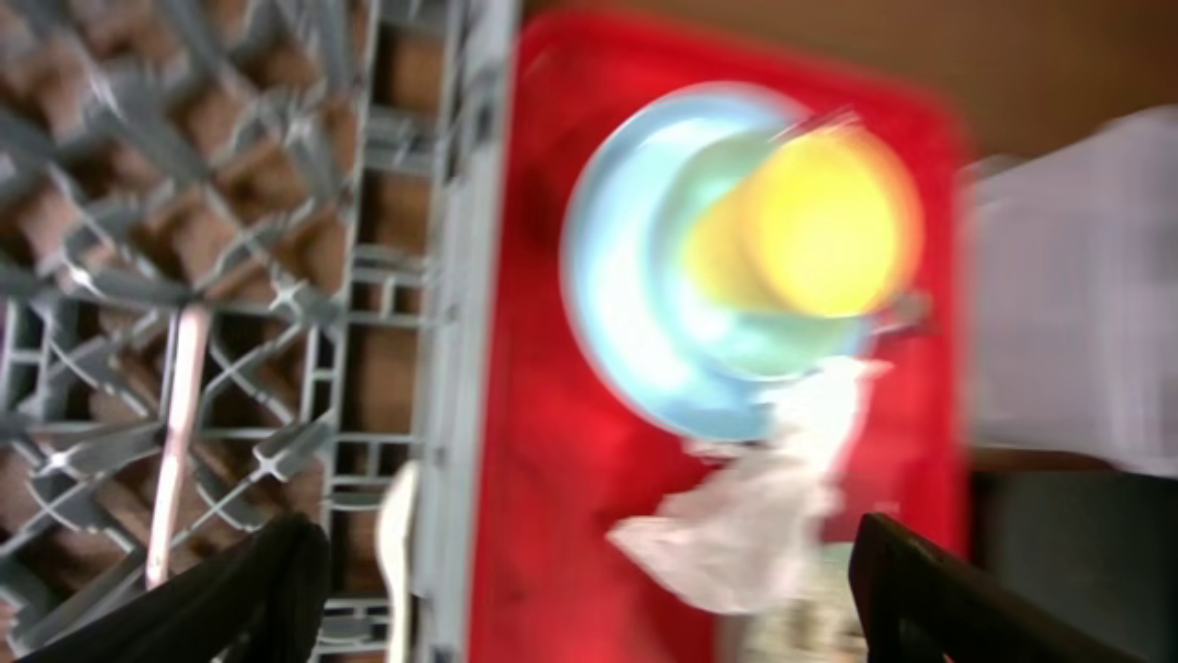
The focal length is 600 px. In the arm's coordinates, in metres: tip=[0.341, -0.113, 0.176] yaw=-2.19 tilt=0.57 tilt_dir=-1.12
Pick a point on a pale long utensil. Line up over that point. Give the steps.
Pale long utensil: at (179, 433)
Where the gripper would land: (464, 416)
Error right in the picture ≈ -0.107 m
Error up in the picture ≈ -0.001 m
Picture right, in the arm's axes = (cos(yaw), sin(yaw)) = (cos(-2.19), sin(-2.19)) = (-0.580, -0.814)
Picture up, in the arm's axes = (-sin(yaw), cos(yaw)) = (0.814, -0.580)
Move = error right * picture right + error up * picture up = -0.107 * (-0.580, -0.814) + (-0.001) * (0.814, -0.580) = (0.061, 0.088) m
Target = tip + move = (0.341, -0.113) + (0.061, 0.088) = (0.402, -0.025) m
Length of the move = sqrt(0.061^2 + 0.088^2) = 0.107 m
Already lined up (within 0.02 m)? 0.107 >= 0.02, so no
